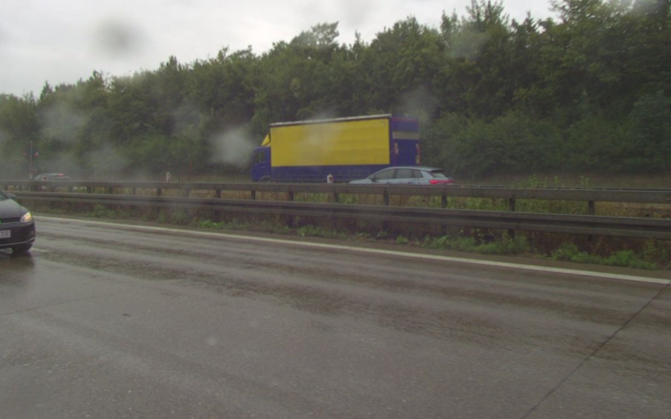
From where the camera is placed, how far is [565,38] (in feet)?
112

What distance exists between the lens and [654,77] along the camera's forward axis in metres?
32.6

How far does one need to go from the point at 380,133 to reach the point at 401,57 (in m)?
17.3

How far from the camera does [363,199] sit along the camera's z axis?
13639mm

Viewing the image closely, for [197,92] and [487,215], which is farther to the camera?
[197,92]

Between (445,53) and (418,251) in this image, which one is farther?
(445,53)

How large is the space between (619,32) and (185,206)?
91.2ft

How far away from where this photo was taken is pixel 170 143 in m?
56.8

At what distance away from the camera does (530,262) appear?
9.94 m

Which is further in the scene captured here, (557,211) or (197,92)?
(197,92)

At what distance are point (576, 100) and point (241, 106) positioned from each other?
27915mm

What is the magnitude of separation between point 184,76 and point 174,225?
48868 mm

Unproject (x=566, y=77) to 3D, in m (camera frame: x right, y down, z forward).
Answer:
(13.84, -7.77, 35.17)

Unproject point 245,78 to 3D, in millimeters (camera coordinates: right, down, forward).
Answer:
(-8839, -12452, 54781)

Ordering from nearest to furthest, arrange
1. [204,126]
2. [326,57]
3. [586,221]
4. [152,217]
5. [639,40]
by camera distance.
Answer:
1. [586,221]
2. [152,217]
3. [639,40]
4. [326,57]
5. [204,126]

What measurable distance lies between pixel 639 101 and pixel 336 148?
1867cm

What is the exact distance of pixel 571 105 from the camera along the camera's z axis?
3598cm

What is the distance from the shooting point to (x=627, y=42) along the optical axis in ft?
116

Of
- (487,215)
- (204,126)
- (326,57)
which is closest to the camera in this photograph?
(487,215)

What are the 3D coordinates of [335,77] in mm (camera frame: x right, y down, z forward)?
(-72, -10069, 44415)

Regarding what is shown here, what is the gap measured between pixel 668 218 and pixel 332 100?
38.5 meters

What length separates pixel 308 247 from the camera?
11.4 meters

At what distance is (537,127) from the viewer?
116 ft
